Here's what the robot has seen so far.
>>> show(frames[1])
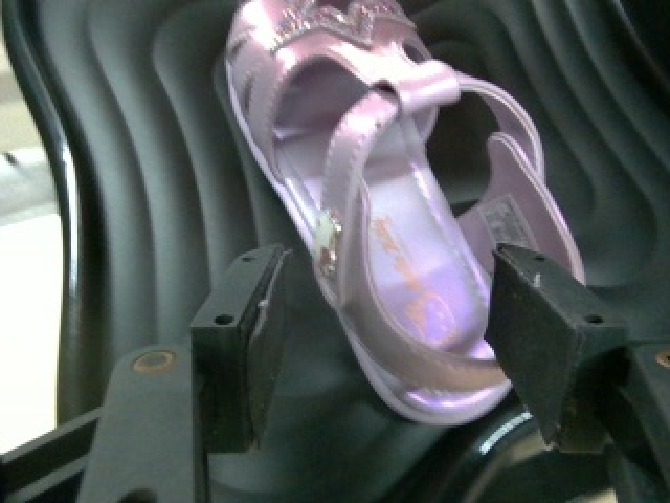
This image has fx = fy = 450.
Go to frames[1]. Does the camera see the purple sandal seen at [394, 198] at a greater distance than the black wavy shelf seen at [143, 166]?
no
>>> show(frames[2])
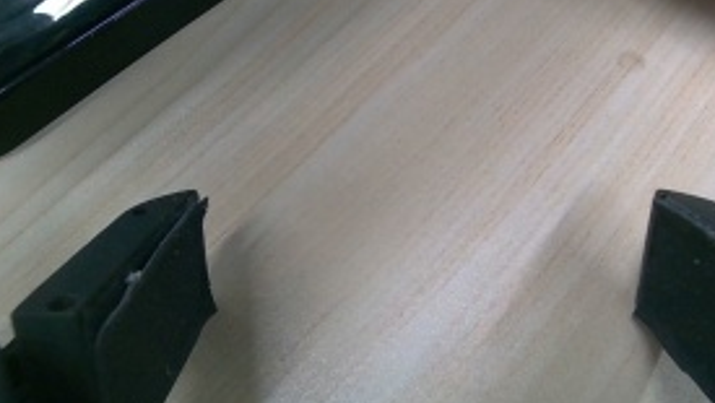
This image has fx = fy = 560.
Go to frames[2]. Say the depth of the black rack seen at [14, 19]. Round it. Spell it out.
twelve centimetres
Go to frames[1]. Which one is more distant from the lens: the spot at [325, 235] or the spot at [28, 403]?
the spot at [28, 403]
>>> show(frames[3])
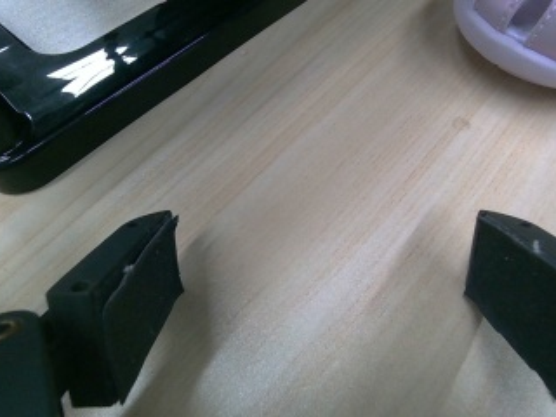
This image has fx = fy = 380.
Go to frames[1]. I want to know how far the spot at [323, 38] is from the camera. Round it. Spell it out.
fourteen centimetres
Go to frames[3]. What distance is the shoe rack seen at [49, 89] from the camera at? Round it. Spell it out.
twelve centimetres
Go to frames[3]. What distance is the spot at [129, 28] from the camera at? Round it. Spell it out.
thirteen centimetres
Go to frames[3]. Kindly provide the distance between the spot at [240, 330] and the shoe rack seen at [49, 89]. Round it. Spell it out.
ten centimetres
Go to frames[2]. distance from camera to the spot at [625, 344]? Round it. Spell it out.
ten centimetres
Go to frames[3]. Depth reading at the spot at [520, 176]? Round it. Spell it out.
twelve centimetres
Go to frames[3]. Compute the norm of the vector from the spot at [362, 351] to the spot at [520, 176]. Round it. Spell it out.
eight centimetres
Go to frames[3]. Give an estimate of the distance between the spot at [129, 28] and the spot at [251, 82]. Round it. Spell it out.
five centimetres
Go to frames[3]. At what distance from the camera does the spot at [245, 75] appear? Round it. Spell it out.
fourteen centimetres
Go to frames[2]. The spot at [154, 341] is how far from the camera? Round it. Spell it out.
seven centimetres
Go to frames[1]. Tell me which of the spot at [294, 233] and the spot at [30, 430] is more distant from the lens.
the spot at [30, 430]
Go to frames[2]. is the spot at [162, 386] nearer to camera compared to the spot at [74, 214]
yes
